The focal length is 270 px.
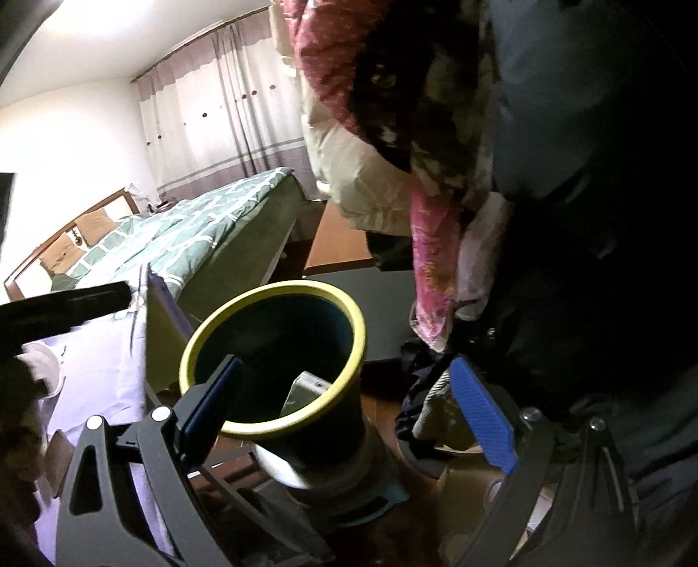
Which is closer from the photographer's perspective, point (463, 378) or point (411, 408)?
point (463, 378)

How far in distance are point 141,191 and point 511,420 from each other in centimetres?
381.1

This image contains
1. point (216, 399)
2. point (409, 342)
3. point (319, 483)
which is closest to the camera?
point (216, 399)

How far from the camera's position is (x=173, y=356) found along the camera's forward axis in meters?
0.564

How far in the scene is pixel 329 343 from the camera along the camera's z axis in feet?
1.313

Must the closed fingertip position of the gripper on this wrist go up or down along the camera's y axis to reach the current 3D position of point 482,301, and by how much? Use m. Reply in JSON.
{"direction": "up", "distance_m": 0.024}

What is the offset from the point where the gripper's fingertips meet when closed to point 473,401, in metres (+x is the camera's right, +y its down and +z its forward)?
(0.046, 0.006, -0.045)

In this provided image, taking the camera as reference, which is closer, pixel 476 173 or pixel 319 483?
pixel 476 173

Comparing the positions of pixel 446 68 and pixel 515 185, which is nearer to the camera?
pixel 515 185

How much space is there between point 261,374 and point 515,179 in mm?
435

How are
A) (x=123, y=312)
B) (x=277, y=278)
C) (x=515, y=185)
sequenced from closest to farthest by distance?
1. (x=515, y=185)
2. (x=123, y=312)
3. (x=277, y=278)

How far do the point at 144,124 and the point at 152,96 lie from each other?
1.345 feet

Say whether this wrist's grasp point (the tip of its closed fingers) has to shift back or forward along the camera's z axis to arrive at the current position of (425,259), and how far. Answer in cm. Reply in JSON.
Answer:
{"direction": "forward", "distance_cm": 7.0}

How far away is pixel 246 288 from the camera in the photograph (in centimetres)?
118.0

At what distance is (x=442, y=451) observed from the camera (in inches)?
23.98

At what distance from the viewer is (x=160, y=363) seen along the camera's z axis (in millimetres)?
549

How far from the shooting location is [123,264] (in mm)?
1127

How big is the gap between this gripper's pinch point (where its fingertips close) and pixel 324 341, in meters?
0.283

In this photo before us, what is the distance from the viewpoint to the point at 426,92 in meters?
0.140

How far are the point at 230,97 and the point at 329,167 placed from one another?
3.142 meters

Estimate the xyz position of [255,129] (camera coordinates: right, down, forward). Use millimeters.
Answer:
(-1007, -1754, 2521)

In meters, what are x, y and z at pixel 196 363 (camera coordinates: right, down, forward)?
(-0.196, 0.103, 0.302)

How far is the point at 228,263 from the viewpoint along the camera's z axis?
108.1 cm

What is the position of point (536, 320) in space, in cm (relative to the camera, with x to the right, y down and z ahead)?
(13.6, 2.5, 15.4)

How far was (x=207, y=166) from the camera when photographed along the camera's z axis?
273.5 cm

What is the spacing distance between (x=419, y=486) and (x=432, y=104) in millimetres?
829

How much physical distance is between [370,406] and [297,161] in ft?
8.670
